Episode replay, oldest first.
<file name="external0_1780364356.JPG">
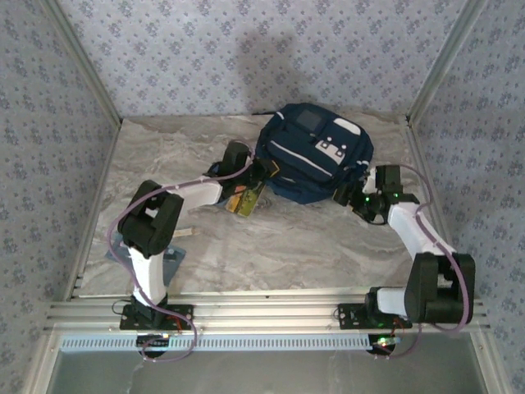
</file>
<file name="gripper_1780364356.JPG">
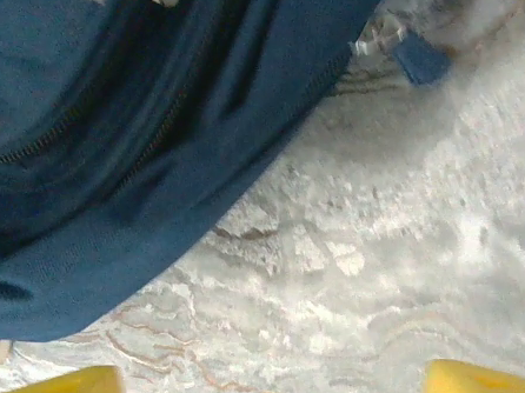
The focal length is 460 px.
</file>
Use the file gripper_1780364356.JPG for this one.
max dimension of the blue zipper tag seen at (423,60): 1.8 centimeters
